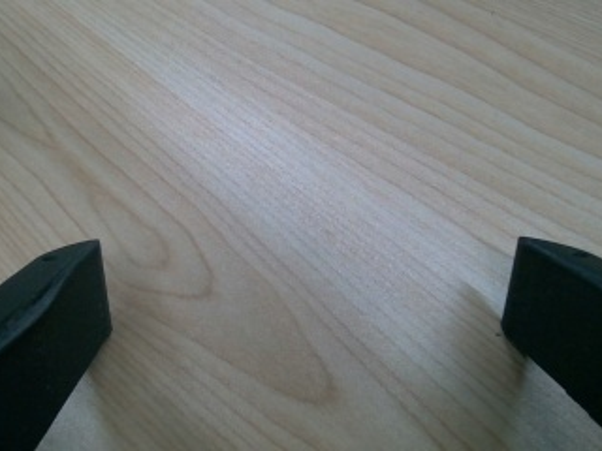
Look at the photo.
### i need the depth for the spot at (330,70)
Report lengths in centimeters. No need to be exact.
17 centimeters

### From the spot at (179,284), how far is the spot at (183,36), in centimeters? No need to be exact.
11 centimeters

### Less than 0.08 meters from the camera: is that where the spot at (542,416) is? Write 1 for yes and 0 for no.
0

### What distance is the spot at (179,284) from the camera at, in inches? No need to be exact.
5 inches

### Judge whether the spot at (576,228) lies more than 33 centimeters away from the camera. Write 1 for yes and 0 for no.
0

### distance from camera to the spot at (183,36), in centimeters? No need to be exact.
17 centimeters

